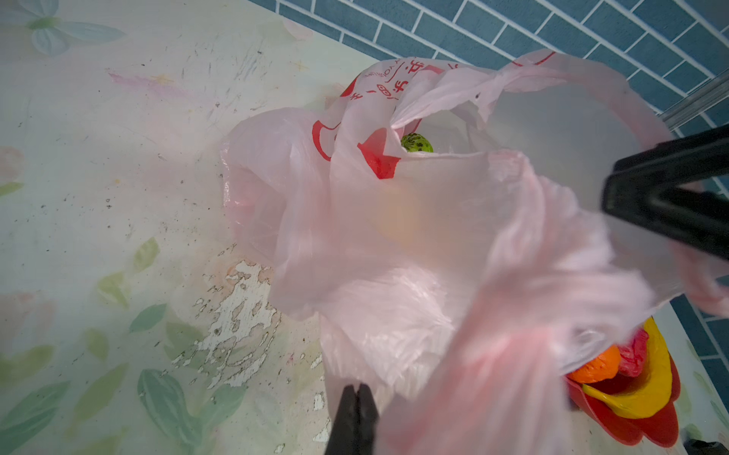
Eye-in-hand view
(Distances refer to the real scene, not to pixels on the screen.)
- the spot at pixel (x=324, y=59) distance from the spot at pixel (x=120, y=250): 41.9 cm
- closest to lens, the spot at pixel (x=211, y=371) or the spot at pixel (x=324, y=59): the spot at pixel (x=211, y=371)
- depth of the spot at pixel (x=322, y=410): 22.3 cm
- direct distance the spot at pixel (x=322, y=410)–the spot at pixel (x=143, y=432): 12.9 cm
